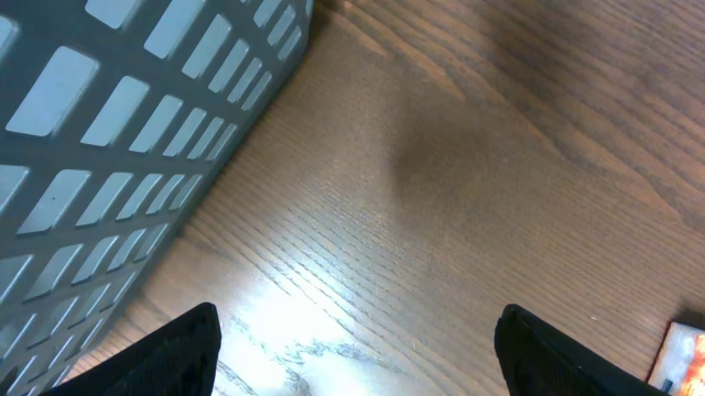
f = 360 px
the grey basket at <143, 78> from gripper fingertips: 10.5 cm
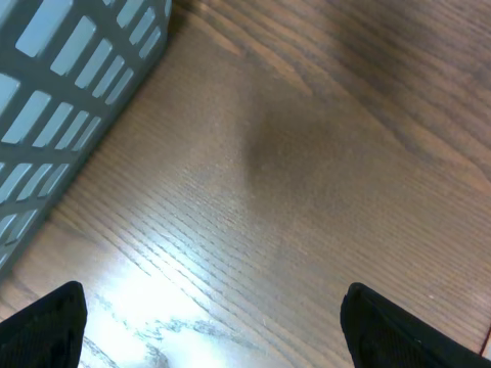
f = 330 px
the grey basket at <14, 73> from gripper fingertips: 10.4 cm
